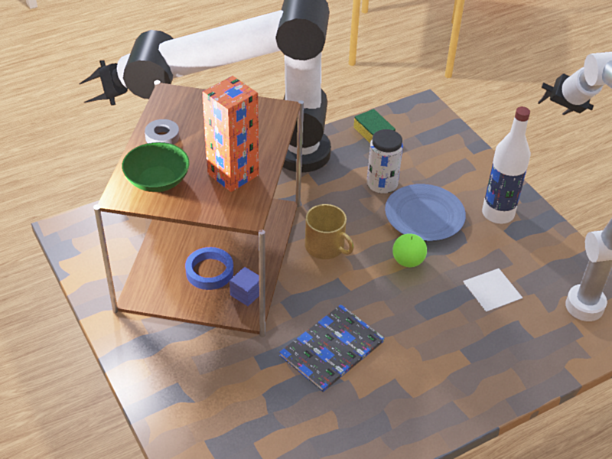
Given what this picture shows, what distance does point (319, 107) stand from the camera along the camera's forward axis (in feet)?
7.279

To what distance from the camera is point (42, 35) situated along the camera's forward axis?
3.816 meters

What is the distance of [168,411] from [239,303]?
290 millimetres

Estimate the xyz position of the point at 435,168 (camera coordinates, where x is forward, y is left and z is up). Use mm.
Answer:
(2322, -317, 149)

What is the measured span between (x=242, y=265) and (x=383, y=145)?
42.3 centimetres

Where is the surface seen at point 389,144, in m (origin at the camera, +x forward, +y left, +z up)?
(2.157, -0.191, 0.192)

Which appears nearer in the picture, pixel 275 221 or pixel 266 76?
pixel 275 221

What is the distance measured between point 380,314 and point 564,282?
1.382 ft

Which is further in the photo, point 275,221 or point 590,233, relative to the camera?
point 275,221

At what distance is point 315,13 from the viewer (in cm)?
202.8

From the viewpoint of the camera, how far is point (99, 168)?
3.273 metres

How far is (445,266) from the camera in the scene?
2.096m

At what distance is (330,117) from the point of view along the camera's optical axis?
3.504 m

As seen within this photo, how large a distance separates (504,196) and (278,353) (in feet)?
2.086

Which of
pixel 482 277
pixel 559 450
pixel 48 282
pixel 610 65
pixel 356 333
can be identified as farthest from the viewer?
pixel 48 282

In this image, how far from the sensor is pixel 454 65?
3.754 m

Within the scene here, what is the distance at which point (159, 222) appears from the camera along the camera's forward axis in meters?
2.150
